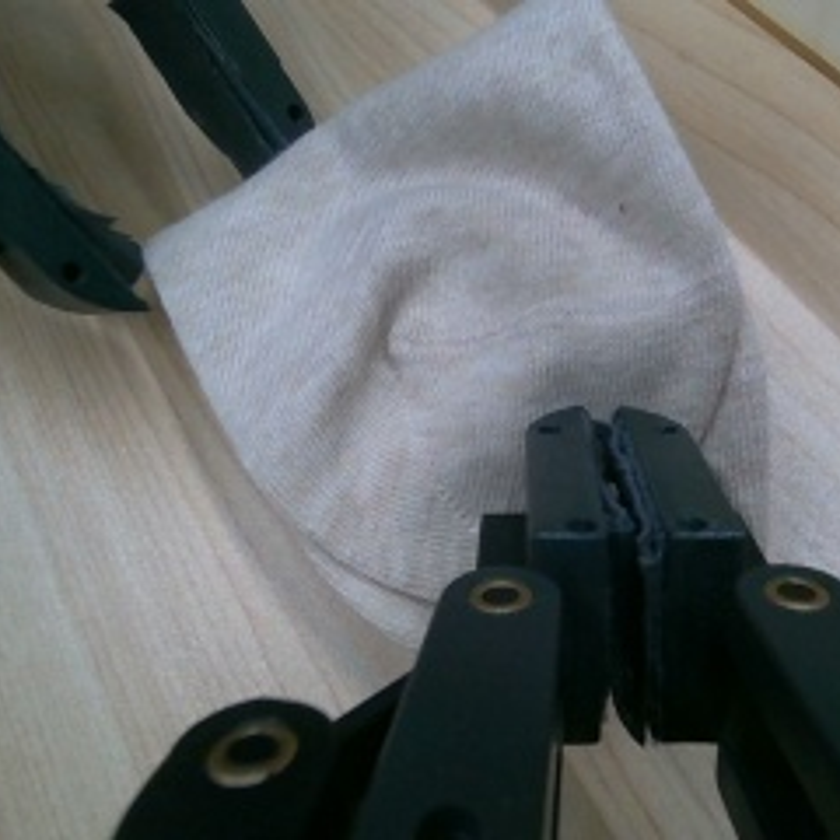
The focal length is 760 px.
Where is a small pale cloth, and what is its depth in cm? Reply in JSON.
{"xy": [460, 274], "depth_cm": 9.6}
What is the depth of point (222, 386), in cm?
9.8
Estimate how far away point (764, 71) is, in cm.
15.9
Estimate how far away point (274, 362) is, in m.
0.097
